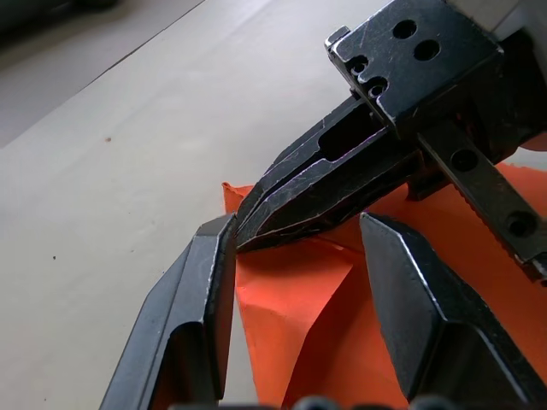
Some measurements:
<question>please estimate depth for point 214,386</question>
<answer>I'd say 6.8 centimeters.</answer>
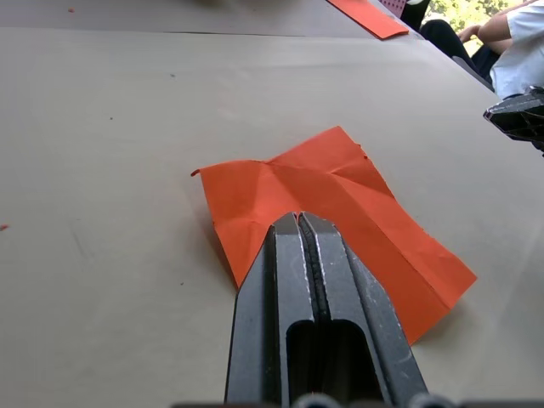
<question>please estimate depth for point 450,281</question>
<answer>I'd say 20.3 centimeters.</answer>
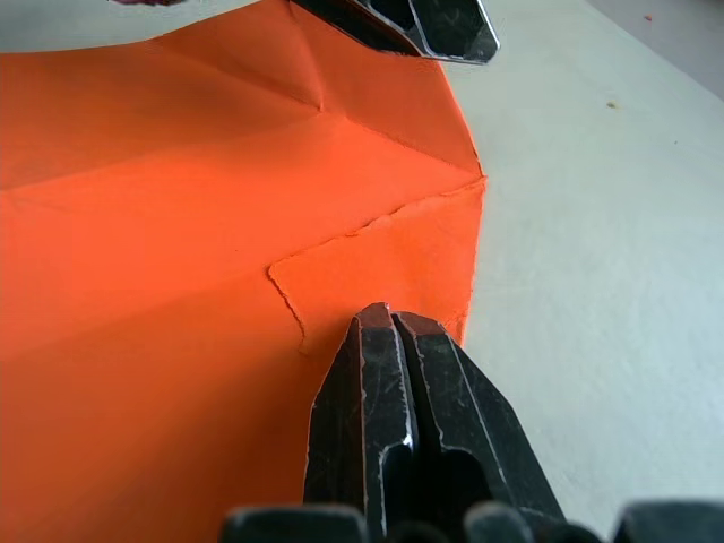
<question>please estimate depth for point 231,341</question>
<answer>I'd say 9.8 centimeters.</answer>
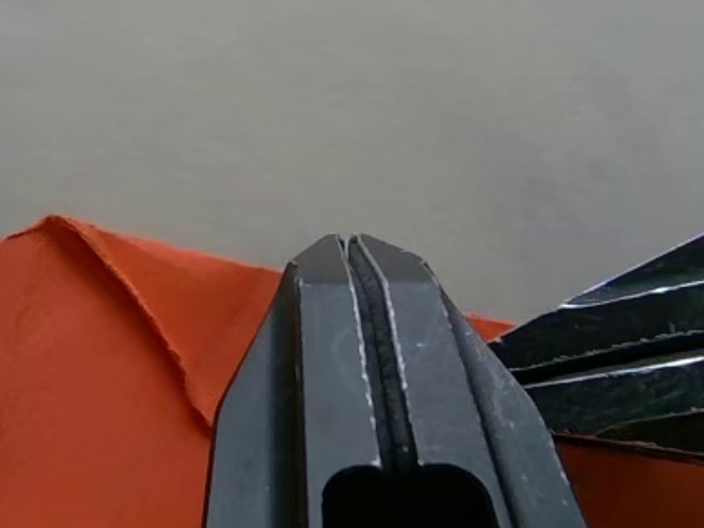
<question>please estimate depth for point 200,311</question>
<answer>I'd say 9.3 centimeters.</answer>
